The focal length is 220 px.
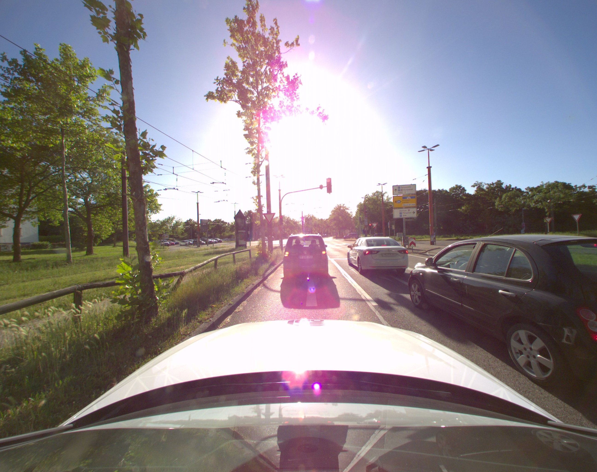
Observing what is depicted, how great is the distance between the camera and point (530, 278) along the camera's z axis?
250 centimetres

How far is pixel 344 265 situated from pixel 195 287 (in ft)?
25.8

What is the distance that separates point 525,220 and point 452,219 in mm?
15719

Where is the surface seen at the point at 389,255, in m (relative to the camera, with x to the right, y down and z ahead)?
(3.17, 0.77, 8.19)

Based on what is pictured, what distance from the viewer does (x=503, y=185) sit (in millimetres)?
60648

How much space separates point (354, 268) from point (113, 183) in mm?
27857

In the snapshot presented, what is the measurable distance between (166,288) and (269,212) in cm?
1111

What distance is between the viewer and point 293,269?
8133mm

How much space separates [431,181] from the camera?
2902 centimetres

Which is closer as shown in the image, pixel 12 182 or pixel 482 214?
pixel 12 182

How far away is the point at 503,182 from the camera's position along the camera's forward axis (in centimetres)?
6070

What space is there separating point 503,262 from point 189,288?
553 cm

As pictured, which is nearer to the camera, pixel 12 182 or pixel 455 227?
pixel 12 182

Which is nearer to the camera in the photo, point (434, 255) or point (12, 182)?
point (434, 255)

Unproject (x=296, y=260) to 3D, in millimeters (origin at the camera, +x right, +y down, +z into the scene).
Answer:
(-232, 896, 8012)

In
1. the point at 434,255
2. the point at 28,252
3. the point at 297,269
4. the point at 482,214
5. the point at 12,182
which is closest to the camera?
the point at 434,255

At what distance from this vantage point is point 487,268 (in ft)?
10.6

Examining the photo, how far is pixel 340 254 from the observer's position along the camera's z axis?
1808cm

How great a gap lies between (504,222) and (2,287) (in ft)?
262

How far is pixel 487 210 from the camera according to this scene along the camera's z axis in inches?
2273

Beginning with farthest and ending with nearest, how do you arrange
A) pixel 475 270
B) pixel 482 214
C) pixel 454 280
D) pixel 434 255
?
pixel 482 214, pixel 434 255, pixel 454 280, pixel 475 270

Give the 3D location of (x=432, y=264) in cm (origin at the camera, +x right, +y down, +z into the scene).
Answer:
(251, 56, 433)

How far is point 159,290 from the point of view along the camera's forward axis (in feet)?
12.4
